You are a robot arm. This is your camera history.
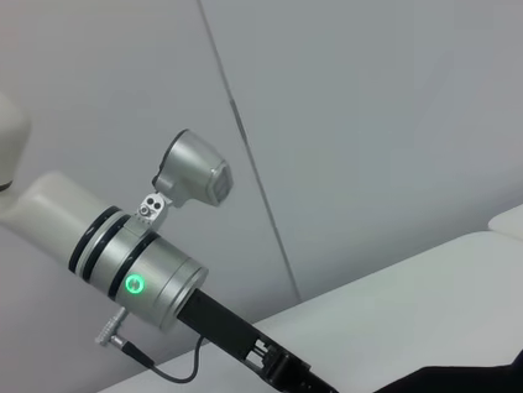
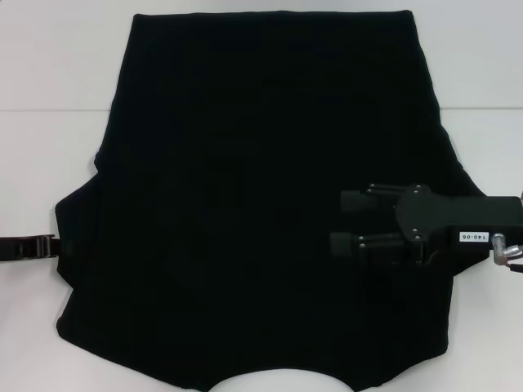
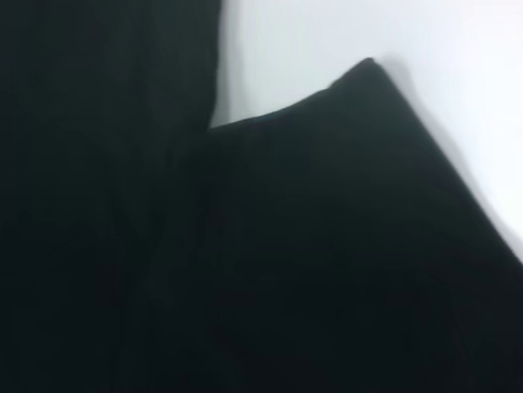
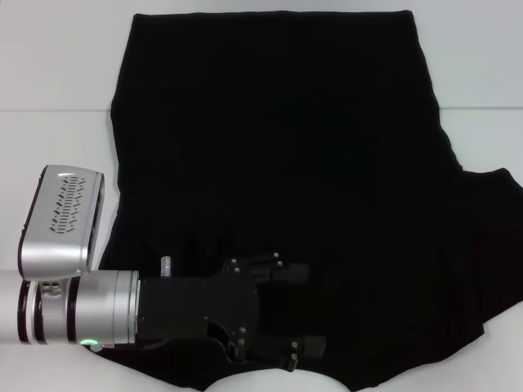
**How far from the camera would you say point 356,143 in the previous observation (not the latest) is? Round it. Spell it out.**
thirty-one centimetres

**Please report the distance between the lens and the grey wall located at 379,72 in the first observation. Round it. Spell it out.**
eighty-six centimetres

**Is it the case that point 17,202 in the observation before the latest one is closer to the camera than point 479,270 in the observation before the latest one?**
no

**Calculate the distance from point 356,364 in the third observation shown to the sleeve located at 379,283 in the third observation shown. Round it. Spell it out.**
three centimetres

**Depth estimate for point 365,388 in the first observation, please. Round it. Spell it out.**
sixty-one centimetres

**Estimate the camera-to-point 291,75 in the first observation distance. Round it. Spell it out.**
eighty-four centimetres

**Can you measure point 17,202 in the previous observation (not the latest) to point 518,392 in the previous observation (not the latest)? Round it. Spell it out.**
twenty-two centimetres

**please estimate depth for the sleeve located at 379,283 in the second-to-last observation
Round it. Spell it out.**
twenty-eight centimetres

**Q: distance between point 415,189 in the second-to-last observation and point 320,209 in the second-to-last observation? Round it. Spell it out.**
four centimetres

